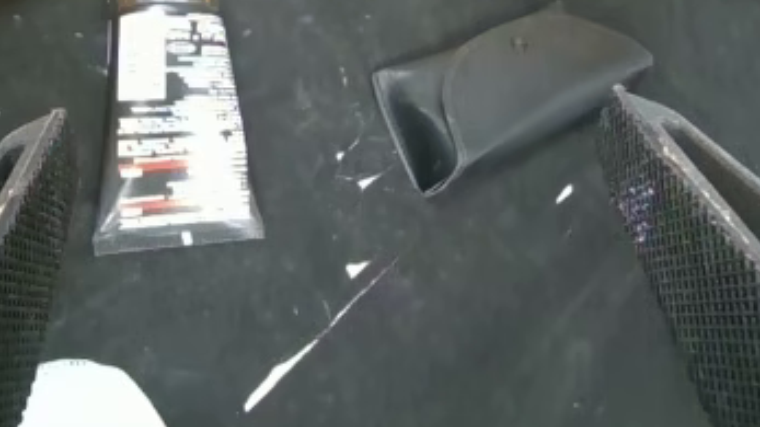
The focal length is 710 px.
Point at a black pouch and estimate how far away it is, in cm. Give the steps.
Location: (491, 95)
Opposite edges: (489, 32), (542, 138)
Size in pixels = sqrt((542 - 489)^2 + (138 - 32)^2) = 119 px
Physical size: about 6.4 cm
Distance from the camera = focal length * physical size / size in pixels = 710 * 6.4 / 119 = 38.2 cm
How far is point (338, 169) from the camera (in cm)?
35.1
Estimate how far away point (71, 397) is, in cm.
19.7
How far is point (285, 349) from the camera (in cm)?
30.8
